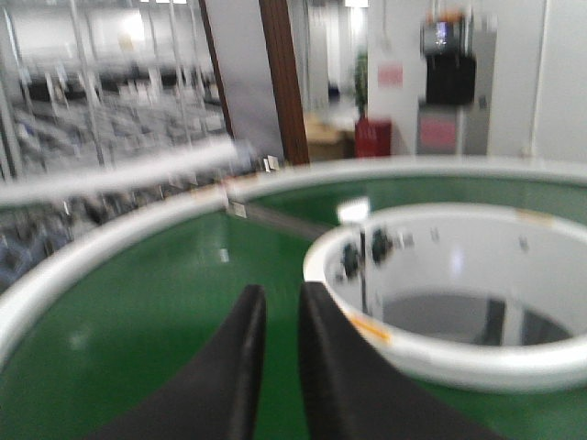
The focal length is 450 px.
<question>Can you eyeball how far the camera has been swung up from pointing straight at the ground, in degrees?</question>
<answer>69 degrees</answer>
